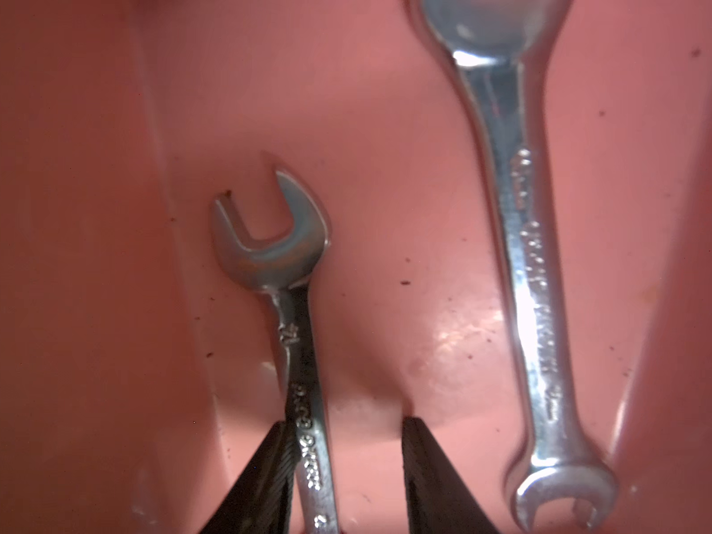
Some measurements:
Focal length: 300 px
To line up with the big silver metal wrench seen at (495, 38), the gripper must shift right.
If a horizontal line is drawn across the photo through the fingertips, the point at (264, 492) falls below it.
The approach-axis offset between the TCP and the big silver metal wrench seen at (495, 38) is 0.6 in.
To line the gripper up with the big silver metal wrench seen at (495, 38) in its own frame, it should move 1.2 in right and 3.9 in up.
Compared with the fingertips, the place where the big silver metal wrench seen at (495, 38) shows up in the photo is higher.
